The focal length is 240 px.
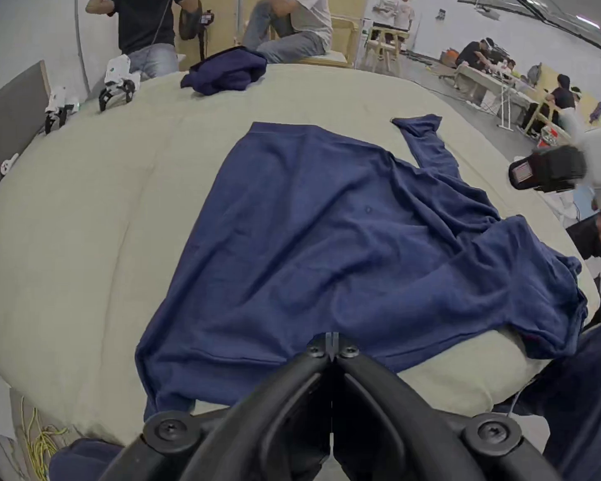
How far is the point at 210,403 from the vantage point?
0.546 feet

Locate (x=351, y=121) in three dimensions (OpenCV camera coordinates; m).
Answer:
(0.109, -0.266, 0.473)

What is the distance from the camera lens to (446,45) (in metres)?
4.546

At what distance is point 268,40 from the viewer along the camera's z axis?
1.022 m

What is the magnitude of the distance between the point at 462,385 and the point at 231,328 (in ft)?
0.768

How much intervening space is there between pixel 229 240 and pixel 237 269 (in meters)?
0.039

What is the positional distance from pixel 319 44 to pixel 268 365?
153.4cm

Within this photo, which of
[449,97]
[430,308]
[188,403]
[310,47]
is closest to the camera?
[188,403]

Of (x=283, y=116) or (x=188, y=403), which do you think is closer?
(x=188, y=403)

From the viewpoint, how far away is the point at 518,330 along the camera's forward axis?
0.191 m

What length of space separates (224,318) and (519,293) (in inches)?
13.70

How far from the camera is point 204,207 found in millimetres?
292

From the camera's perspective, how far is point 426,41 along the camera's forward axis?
4.622 metres

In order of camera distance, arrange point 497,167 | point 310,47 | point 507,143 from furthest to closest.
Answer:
point 507,143 → point 310,47 → point 497,167

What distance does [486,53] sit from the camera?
7.514ft

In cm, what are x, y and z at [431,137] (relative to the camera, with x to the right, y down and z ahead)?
(28.8, -23.3, 43.8)

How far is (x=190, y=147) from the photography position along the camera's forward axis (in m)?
0.390

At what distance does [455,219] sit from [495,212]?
3.32 inches

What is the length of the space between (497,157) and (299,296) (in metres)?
0.658

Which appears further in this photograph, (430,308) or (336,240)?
(336,240)

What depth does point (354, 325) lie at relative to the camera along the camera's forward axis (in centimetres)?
20.7

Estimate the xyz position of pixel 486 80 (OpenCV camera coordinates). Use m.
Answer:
(2.702, -2.446, 2.197)
